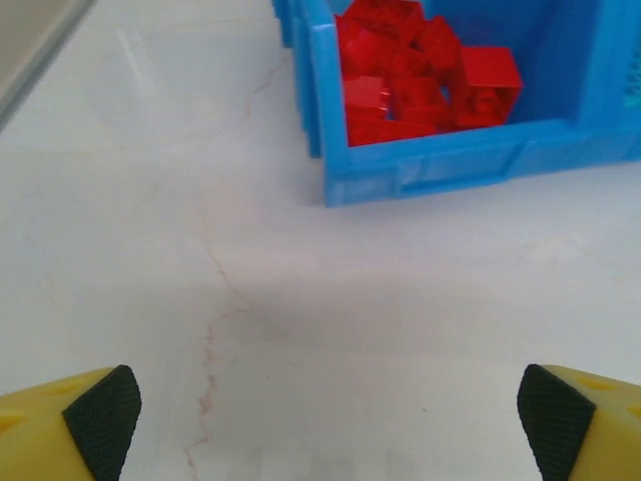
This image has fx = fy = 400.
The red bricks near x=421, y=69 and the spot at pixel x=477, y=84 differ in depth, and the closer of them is the spot at pixel x=477, y=84.
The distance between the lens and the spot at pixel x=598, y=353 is 206 millimetres.
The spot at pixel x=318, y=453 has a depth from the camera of 181 millimetres.
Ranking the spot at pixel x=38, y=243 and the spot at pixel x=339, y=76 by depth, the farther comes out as the spot at pixel x=38, y=243.
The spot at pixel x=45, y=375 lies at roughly 200 millimetres from the camera.
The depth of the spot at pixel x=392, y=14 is 311 millimetres.
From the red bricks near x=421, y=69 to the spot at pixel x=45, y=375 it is 310 millimetres.
